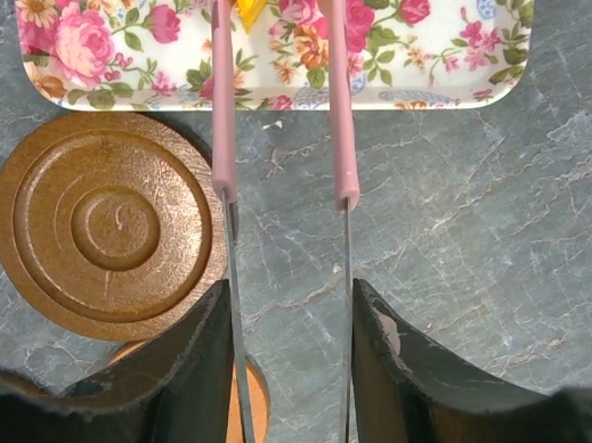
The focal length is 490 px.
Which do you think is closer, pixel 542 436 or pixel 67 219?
pixel 542 436

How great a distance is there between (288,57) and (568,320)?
190 millimetres

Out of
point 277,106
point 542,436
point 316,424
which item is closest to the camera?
point 542,436

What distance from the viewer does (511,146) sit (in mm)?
231

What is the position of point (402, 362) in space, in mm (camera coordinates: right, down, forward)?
(18, 25, 85)

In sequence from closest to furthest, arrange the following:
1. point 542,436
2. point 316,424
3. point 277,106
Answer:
point 542,436, point 277,106, point 316,424

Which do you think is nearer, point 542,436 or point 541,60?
point 542,436

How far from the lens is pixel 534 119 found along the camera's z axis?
8.99 inches

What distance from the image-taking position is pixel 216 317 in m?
0.111

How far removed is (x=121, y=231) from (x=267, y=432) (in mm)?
129

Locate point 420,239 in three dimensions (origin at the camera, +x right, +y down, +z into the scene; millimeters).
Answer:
(60, 9, 239)

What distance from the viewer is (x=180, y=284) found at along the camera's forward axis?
0.762 ft

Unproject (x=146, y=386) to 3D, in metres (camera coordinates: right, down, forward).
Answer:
(-0.023, 0.025, 0.075)

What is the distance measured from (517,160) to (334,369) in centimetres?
13.6

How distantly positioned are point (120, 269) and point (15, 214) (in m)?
0.052

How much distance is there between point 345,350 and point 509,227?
10.1 centimetres

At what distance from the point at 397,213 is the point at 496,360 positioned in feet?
0.310

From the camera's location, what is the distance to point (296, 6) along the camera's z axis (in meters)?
0.215

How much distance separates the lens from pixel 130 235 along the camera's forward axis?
0.753 feet

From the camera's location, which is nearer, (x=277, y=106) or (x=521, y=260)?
(x=277, y=106)

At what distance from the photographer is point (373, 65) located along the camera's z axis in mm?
220

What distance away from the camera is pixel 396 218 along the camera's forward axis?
23.7cm

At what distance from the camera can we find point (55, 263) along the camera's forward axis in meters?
0.229
